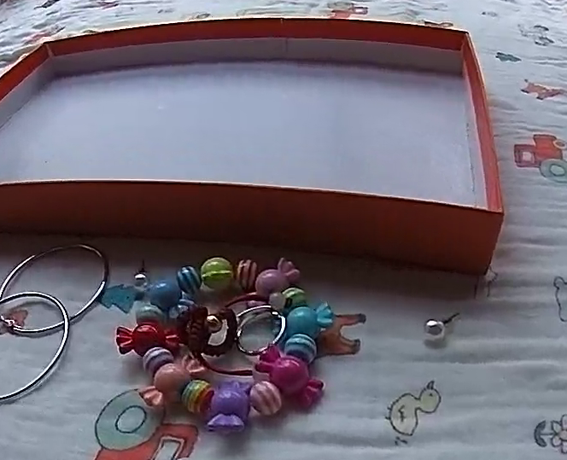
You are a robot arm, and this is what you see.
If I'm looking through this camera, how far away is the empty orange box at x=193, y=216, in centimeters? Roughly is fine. Around 20 cm
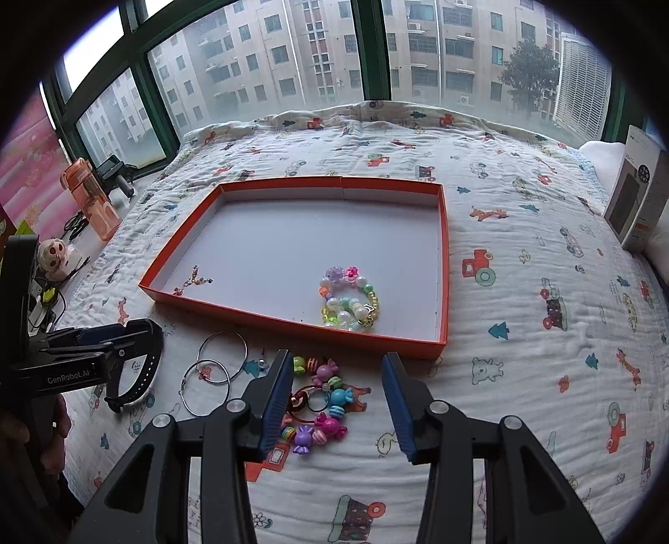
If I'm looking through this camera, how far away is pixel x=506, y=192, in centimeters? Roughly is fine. Around 28 cm
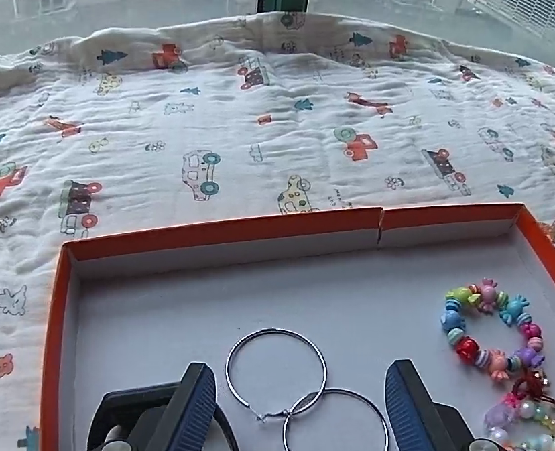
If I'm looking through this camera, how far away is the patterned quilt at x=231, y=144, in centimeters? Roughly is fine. Around 32 cm
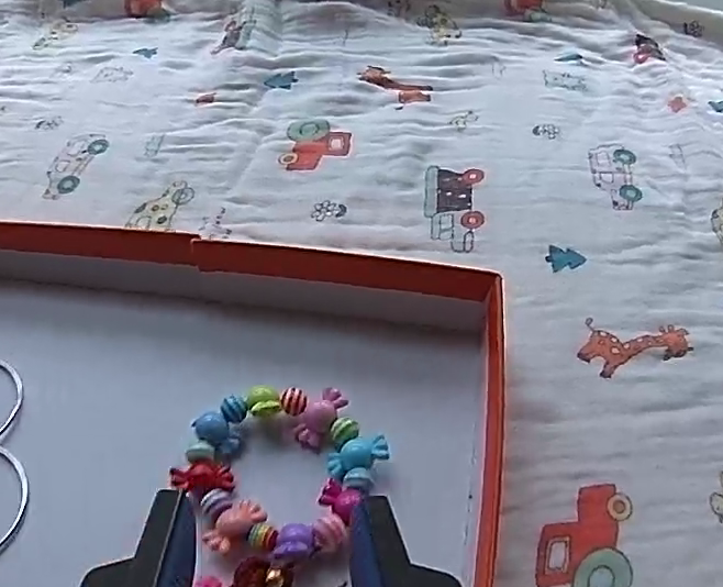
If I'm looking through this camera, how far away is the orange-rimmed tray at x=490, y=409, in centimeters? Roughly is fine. Around 22 cm
